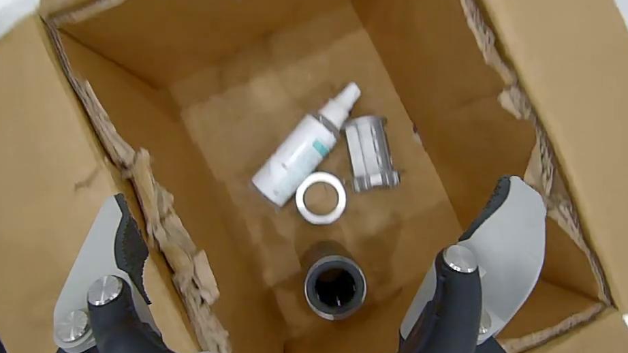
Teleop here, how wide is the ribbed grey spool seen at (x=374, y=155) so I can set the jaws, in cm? The physical width of the ribbed grey spool seen at (x=374, y=155) comes out to 3.8 cm.
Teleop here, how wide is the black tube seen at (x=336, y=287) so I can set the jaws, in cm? The physical width of the black tube seen at (x=336, y=287) comes out to 5.1 cm.
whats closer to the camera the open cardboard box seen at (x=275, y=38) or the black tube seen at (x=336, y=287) Comparing the open cardboard box seen at (x=275, y=38) with the black tube seen at (x=336, y=287), the nearer to the camera is the black tube.
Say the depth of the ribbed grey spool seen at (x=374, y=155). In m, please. The estimated depth of the ribbed grey spool seen at (x=374, y=155) from the camera is 0.297 m.
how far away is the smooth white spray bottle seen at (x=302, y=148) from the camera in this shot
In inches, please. The camera is separated from the smooth white spray bottle seen at (x=302, y=148) by 11.9 in.
